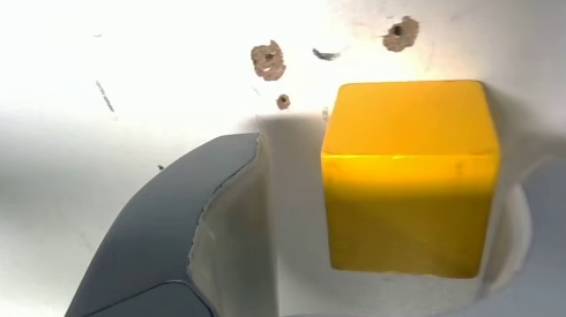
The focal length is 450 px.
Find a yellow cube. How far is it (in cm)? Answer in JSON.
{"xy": [409, 174], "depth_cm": 9.9}
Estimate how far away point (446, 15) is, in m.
0.119
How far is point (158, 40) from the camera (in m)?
0.145
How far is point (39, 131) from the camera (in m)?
0.183
